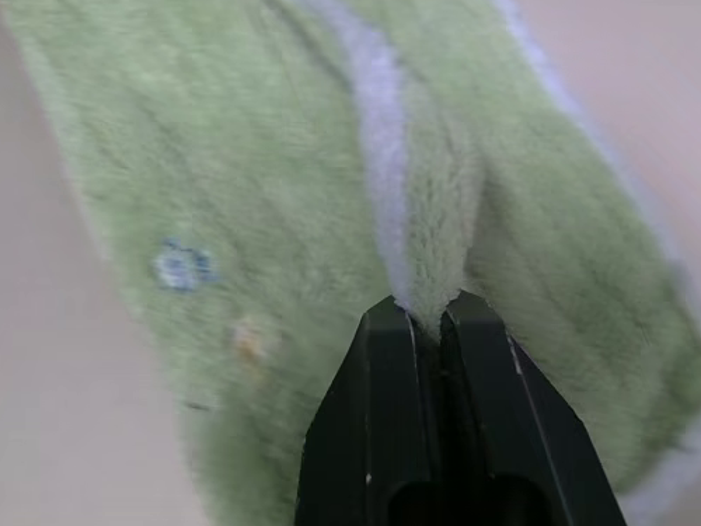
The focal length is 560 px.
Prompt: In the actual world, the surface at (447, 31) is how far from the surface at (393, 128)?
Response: That's roughly 1.8 in.

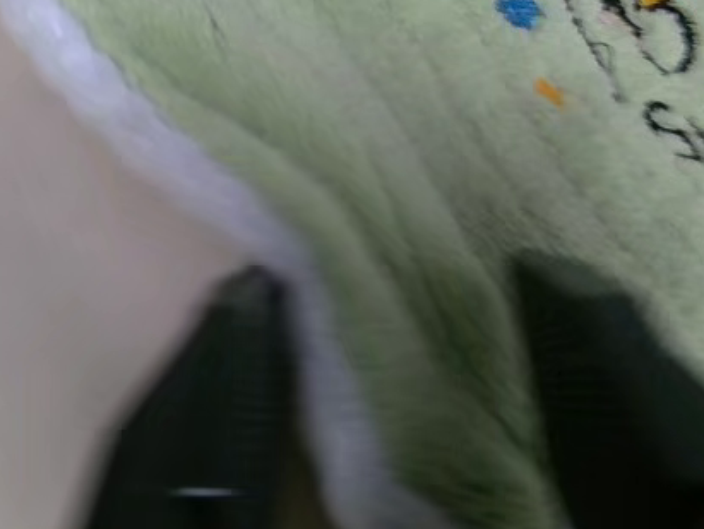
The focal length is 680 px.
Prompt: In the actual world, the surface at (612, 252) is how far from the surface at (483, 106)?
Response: That's roughly 1.3 in.

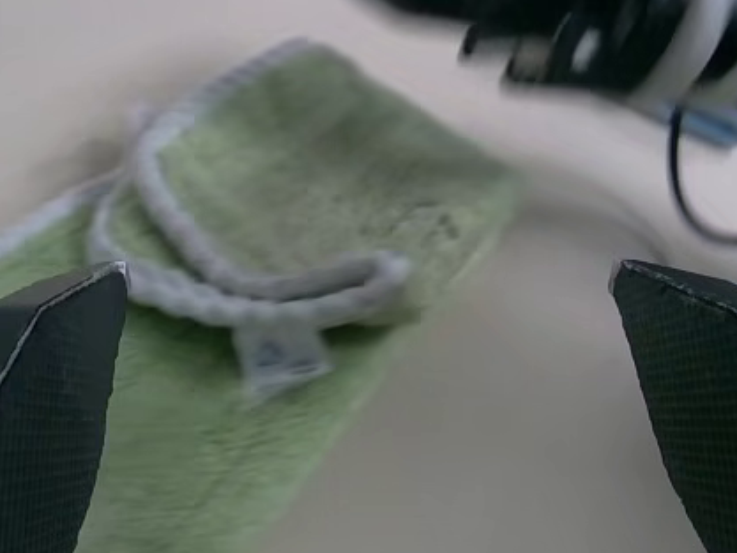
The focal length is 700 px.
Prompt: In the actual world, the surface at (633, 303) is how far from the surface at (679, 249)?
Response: That's roughly 10.2 in.

